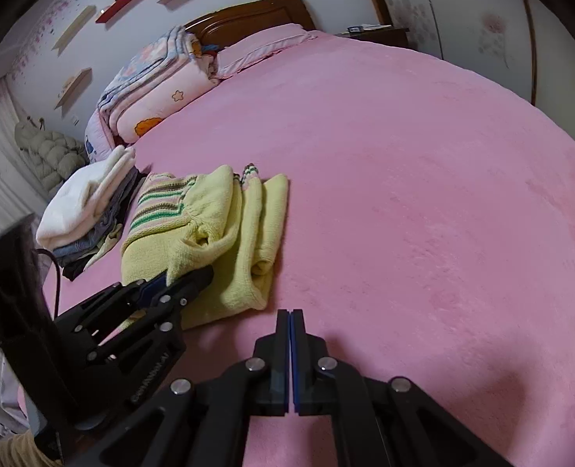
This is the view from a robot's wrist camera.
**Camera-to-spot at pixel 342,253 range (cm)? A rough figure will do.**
I'd estimate 17 cm.

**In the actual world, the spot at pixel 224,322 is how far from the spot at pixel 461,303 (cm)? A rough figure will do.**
17 cm or so.

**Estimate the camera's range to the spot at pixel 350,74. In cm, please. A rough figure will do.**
Roughly 44 cm from the viewpoint.

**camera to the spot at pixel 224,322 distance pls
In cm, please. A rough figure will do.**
Approximately 18 cm.

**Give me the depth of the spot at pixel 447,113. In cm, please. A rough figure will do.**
I'd say 23 cm.

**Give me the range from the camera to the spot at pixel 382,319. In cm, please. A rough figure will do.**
I'd say 13 cm.

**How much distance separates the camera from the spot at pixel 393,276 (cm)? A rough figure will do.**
It's 15 cm away.

